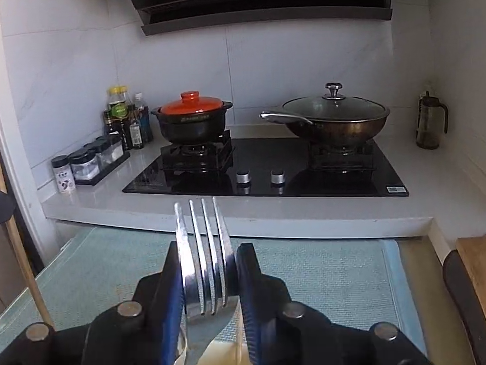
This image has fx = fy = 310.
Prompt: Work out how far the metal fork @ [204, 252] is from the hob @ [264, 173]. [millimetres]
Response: 720 mm.

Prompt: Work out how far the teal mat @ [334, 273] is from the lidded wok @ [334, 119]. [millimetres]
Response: 362 mm.

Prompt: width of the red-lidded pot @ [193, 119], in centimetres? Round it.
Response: 21 cm.

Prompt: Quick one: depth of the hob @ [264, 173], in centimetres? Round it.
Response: 83 cm.

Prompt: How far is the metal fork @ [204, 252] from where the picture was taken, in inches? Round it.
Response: 5 in.

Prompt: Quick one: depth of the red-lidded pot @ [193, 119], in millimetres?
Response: 849 mm.

